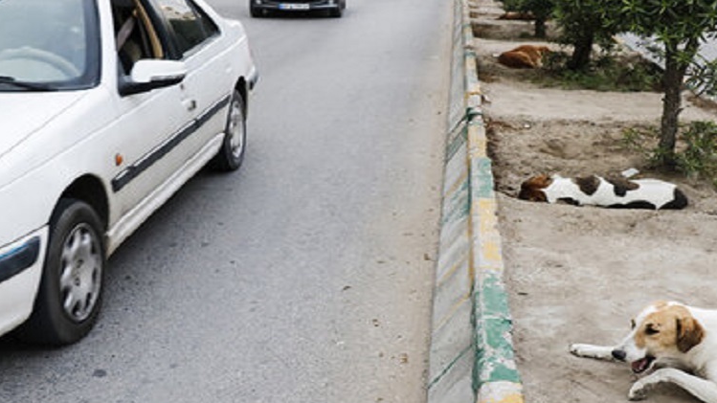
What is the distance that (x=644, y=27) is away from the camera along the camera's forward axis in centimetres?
679

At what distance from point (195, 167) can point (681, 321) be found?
3.58 m

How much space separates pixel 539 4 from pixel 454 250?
10328 mm

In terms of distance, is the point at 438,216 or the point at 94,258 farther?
the point at 438,216

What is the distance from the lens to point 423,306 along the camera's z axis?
199 inches

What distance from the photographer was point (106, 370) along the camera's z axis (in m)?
4.25

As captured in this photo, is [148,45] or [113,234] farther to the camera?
[148,45]

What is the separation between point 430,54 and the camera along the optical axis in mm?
15986

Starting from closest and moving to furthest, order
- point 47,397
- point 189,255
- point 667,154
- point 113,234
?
point 47,397 < point 113,234 < point 189,255 < point 667,154

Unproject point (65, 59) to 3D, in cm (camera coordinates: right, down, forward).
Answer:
(-149, -73, 499)

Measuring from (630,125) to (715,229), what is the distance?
3777mm

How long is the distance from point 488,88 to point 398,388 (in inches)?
323

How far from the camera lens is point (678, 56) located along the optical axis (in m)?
7.01

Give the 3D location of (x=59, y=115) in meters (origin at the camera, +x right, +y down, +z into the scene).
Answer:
(-1.35, -0.39, 4.44)

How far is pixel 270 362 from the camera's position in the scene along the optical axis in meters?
4.36

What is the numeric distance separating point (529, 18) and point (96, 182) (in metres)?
17.2

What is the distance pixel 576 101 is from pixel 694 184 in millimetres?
4211

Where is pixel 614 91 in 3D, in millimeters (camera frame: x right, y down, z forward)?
(3397, -1467, 12243)

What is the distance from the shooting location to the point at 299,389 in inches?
162

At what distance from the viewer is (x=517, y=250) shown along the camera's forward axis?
219 inches

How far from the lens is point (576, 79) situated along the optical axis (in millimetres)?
12845

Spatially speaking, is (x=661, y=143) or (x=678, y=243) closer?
(x=678, y=243)

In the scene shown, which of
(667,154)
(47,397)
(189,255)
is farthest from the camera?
(667,154)
